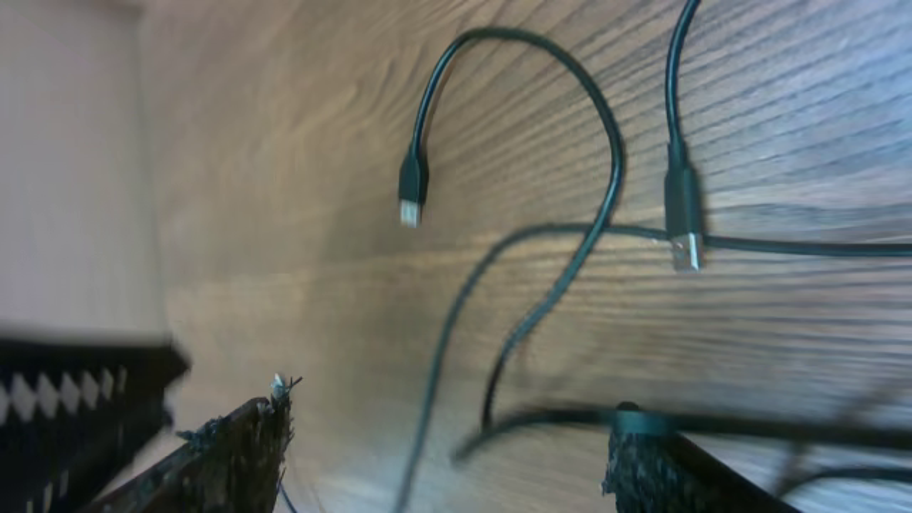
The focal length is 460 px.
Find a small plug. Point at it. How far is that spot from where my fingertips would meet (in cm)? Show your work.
Where the fingertips would meet: pixel (450, 424), depth ≈ 9.5 cm
Small plug: pixel (413, 171), depth ≈ 27.5 cm
Forward = object depth - fingertip depth = 27.5 - 9.5 = 18.0 cm
Right of the fingertips ≈ -2.2 cm
Down from the fingertips ≈ -8.4 cm
Straight-line distance = √(forward² + right² + down²) = √(18.0² + (-2.2)² + (-8.4)²) = 20.0 cm
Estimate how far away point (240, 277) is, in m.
0.462
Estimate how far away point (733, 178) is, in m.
0.173
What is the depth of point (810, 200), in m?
0.158
